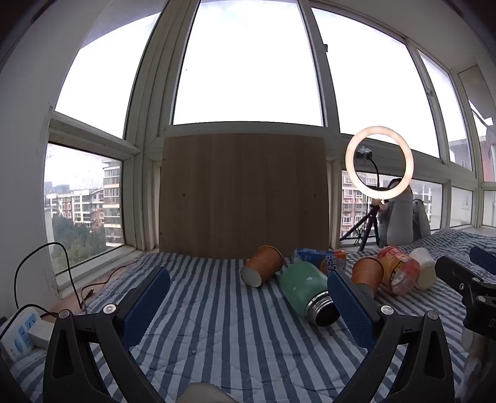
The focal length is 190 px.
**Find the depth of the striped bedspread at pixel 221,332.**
23.1 cm

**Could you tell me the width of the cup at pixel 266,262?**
6.0 cm

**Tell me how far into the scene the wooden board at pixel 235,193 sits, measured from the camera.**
58.5 cm

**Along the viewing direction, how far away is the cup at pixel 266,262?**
39.4 cm

